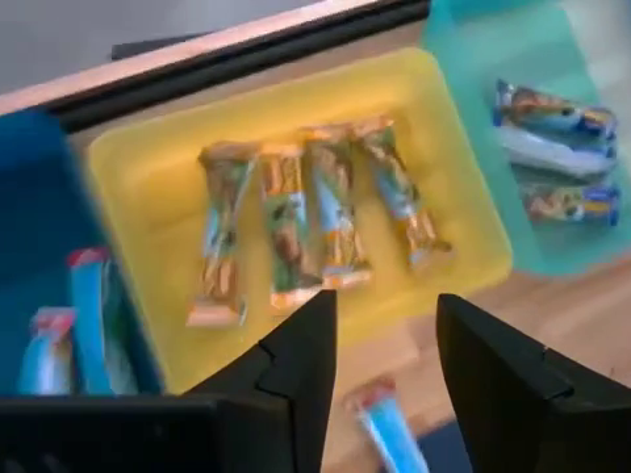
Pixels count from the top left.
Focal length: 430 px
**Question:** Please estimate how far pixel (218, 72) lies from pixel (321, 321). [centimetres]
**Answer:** 31.9 centimetres

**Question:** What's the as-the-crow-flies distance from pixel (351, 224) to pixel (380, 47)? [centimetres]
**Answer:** 16.8 centimetres

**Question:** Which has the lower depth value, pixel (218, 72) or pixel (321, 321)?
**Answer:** Pixel (321, 321)

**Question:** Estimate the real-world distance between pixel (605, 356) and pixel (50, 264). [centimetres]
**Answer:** 47.9 centimetres

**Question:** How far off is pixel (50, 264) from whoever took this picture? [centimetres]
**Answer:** 33.1 centimetres

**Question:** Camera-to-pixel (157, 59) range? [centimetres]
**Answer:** 35.2 centimetres

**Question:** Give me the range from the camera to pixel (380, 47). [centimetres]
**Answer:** 38.1 centimetres

